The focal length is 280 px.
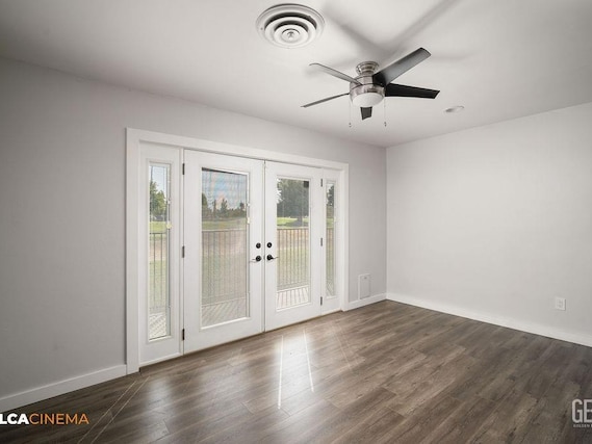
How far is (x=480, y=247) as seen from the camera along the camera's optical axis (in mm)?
3882

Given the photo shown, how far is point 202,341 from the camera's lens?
305 cm

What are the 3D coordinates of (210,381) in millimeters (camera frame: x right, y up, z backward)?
(-735, -1373, -2460)

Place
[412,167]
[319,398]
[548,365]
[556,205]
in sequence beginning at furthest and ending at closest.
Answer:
[412,167] → [556,205] → [548,365] → [319,398]

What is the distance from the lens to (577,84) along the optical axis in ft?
8.61

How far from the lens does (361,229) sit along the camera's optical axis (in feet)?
15.0

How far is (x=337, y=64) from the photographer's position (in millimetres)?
2294

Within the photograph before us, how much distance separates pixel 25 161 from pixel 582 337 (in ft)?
18.3

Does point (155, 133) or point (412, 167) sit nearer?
point (155, 133)

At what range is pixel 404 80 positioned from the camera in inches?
100

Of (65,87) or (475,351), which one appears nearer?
(65,87)

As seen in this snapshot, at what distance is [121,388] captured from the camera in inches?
93.6

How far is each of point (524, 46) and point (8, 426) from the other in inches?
176

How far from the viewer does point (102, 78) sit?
246 cm

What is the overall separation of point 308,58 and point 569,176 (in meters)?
3.24

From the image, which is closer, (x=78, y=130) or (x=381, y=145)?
(x=78, y=130)

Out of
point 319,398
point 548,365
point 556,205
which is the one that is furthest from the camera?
point 556,205

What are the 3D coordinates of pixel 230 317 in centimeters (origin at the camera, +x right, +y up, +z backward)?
(-75, -110, -327)

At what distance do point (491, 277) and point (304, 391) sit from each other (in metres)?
3.01

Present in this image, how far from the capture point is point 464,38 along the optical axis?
1.95 meters

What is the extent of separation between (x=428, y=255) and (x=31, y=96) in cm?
492

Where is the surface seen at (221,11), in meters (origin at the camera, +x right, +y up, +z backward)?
(-0.45, 1.26, -1.71)

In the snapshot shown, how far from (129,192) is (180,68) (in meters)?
1.18
